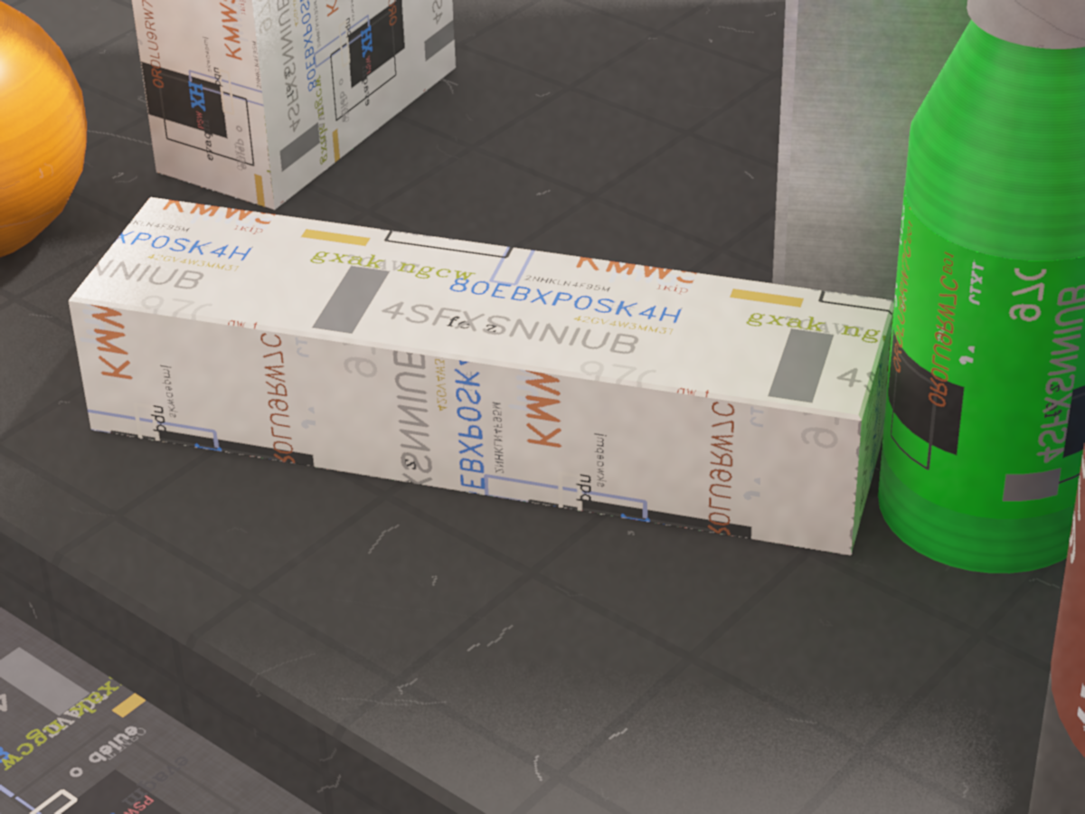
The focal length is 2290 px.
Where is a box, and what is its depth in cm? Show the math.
Position in the image: (491, 370)
Opposite edges: (70, 313), (882, 429)
Size in pixels = sqrt((882 - 70)**2 + (429 - 313)**2) = 820 px
Real size ~ 18.2 cm
Distance from the camera = focal length * real size / size in pixels = 2290 * 18.2 / 820 = 50.8 cm
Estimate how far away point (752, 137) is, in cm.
63.4
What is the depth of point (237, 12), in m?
0.57
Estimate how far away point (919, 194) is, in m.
0.45
